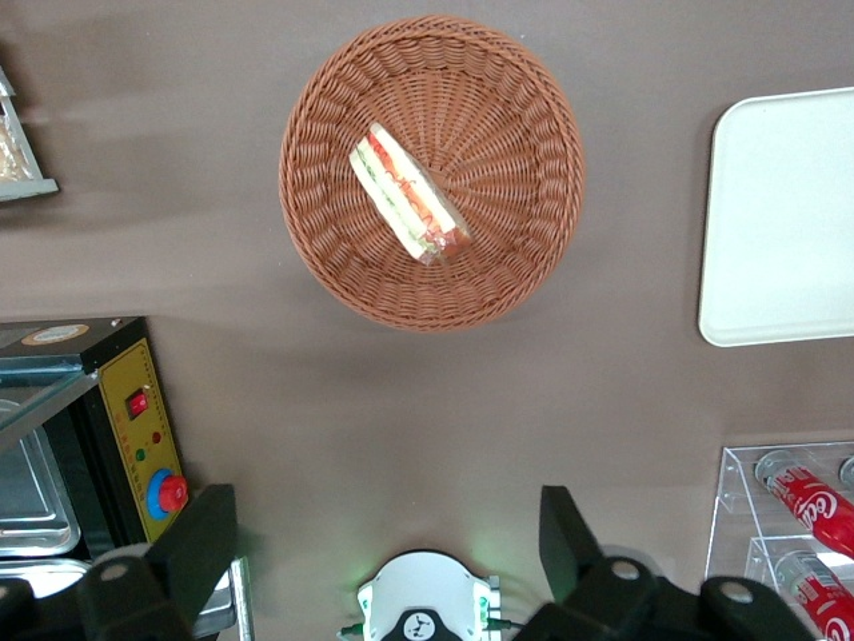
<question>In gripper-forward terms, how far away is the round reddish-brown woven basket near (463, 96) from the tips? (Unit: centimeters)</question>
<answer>About 38.2 centimeters</answer>
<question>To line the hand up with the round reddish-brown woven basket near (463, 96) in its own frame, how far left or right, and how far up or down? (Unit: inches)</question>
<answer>1.8 inches to the right, 8.6 inches up</answer>
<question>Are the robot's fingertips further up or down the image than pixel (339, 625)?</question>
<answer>Up</answer>
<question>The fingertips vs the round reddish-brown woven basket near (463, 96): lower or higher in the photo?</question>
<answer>Lower</answer>
